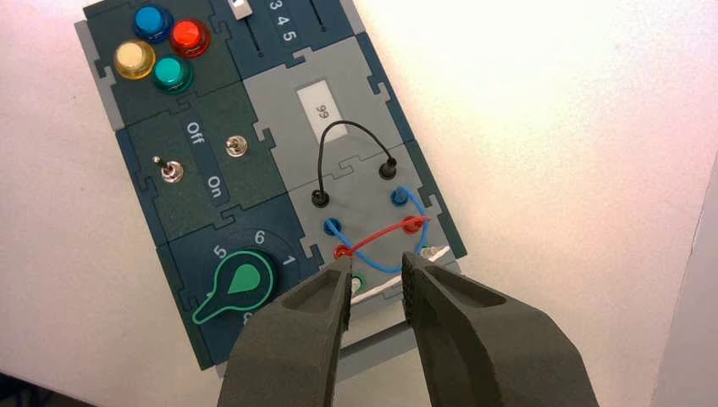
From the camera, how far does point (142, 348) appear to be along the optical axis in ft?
1.160

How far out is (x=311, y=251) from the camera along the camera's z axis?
0.912ft

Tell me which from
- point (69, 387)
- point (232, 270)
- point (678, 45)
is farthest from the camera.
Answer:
point (678, 45)

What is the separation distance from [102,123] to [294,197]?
0.831ft

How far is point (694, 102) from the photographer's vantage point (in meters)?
0.385

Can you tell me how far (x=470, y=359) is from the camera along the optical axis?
7.7cm

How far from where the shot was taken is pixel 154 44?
29.6cm

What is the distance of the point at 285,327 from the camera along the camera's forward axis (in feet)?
0.257

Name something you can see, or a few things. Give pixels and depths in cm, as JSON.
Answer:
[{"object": "knob", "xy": [240, 284], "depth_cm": 25.4}]

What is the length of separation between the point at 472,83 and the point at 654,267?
0.871ft

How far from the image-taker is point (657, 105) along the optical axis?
38.4 cm

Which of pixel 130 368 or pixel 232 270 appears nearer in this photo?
pixel 232 270

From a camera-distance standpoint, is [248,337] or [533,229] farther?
[533,229]

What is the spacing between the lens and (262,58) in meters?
0.294

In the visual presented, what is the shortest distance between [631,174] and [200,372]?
19.08 inches

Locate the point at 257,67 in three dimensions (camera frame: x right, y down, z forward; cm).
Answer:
(-8.1, -11.0, 29.3)

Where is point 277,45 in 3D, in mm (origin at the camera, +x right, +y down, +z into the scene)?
(-66, -129, 295)

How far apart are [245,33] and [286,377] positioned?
11.66 inches
